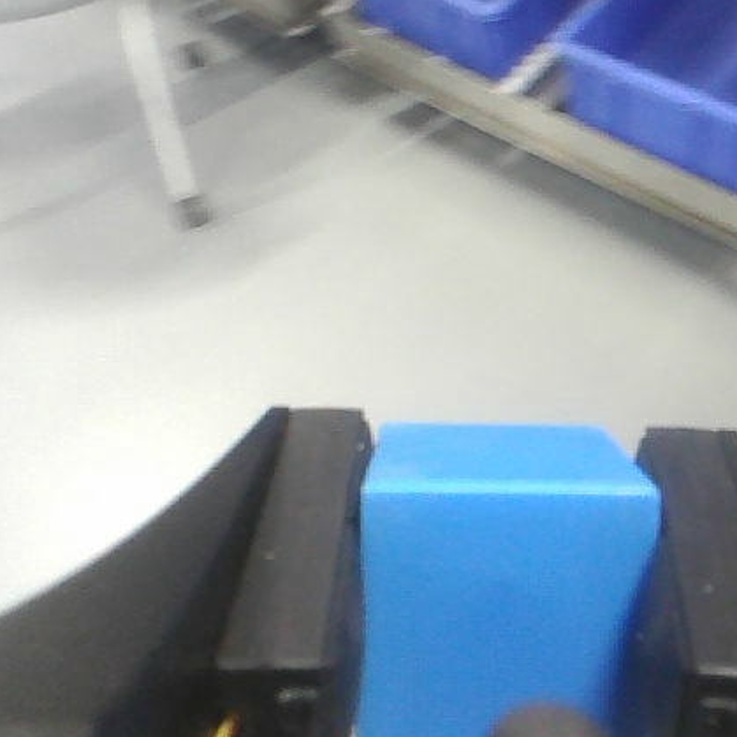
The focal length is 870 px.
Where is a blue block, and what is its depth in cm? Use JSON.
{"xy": [510, 600], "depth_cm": 10.8}
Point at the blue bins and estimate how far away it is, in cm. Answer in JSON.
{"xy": [711, 18], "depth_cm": 155.0}
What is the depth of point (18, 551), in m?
1.08
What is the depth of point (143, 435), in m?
1.20
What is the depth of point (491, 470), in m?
0.11
